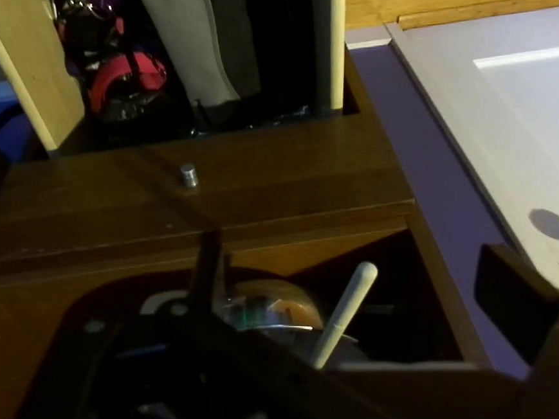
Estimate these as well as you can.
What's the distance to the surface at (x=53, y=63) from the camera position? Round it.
49 cm

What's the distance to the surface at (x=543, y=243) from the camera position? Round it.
85 cm

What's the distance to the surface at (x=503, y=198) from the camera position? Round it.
93 cm

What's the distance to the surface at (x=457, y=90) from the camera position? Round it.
120 cm

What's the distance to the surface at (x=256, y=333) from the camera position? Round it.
10 cm

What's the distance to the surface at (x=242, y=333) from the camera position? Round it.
10 cm

